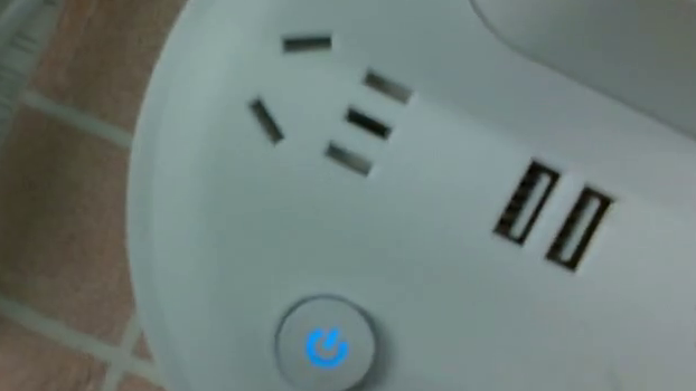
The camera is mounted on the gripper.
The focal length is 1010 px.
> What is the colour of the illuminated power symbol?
Blue
> Measure how far point 37,104 and the blue-lit button at 326,346 are from each other. I need it in m.
0.076 m.
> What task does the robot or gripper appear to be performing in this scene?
Possibly operating or plugging into a power outlet unit
> Point 275,173 closer than 0.08 m to the lens? Write 1 for yes and 0 for no.
0
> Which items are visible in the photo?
White outlet unit, socket slots, two USB ports, power button, tiled surface
> Depth of the blue-lit button at 326,346 from the viewer in m?
0.155 m.
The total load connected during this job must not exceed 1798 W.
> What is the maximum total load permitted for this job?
1798 W
